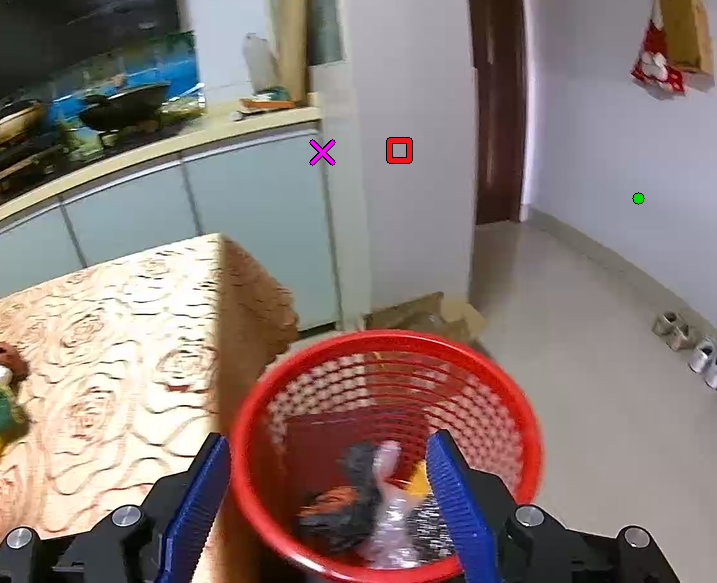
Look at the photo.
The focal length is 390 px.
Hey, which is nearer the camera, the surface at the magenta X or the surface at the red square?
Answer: the surface at the red square
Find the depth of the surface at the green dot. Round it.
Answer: 146 cm
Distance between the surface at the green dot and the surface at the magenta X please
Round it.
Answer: 147 cm
